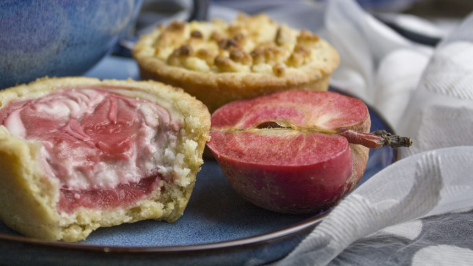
From where the picture was taken, the tart in background at pixel 235,57 is about 32 cm away.
The estimated depth of the tart with pink filling at pixel 88,153 from the camera is 26 cm.
From where the picture was taken, the surface at 356,32 is about 41 cm away.
From the halved red apple at pixel 295,148 to the tart with pink filling at pixel 88,153 it is 6 cm.
Of the surface at 194,79 and the halved red apple at pixel 295,148, the more distant from the viewpoint is the surface at 194,79.
As the crow flies, the tart in background at pixel 235,57 to the surface at 194,79 is 2 cm.
